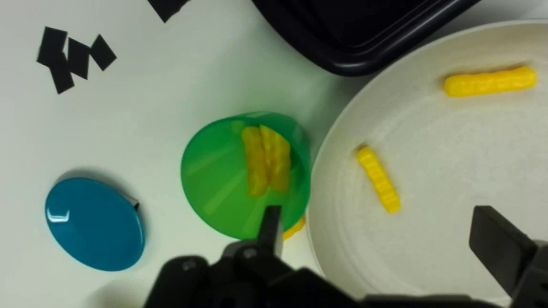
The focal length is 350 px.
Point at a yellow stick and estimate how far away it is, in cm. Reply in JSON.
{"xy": [491, 82], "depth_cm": 22.5}
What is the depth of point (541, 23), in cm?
19.8
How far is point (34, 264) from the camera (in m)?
0.365
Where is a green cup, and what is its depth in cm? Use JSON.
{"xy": [212, 168], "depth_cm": 23.8}
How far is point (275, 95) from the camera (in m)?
0.263
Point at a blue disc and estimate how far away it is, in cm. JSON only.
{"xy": [96, 224], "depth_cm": 32.6}
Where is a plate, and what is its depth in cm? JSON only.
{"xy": [444, 158], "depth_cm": 25.8}
